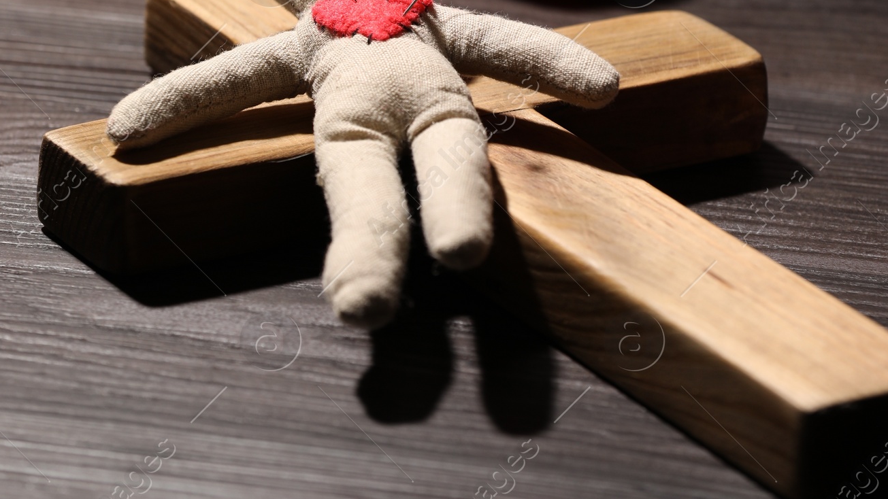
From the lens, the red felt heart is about 25.3 in away.
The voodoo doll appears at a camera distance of 24.7 in.
